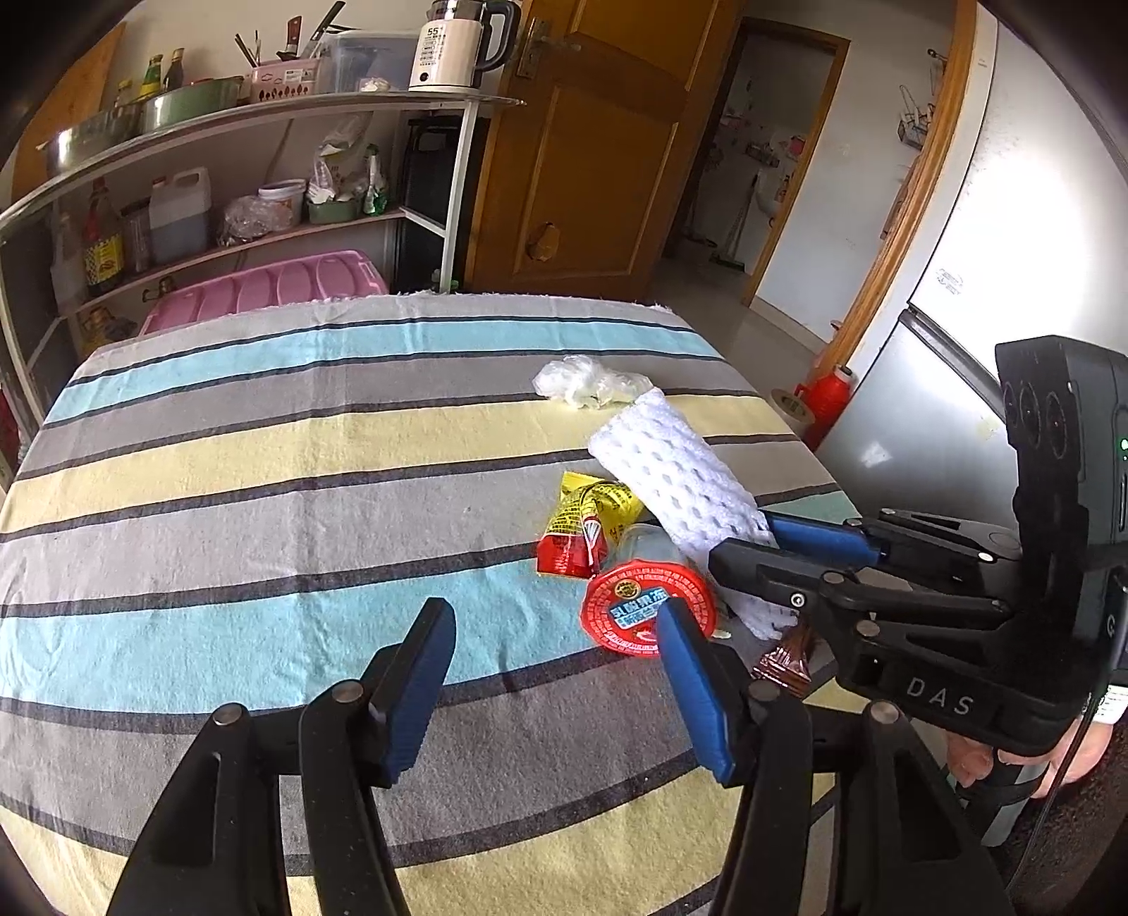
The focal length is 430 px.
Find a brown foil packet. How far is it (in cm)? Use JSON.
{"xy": [785, 666], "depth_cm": 15.4}
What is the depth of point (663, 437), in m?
0.151
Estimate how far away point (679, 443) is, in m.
0.151
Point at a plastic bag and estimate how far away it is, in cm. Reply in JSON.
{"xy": [581, 380], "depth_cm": 23.8}
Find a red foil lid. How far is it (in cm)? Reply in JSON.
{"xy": [620, 605], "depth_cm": 14.3}
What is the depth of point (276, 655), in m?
0.122
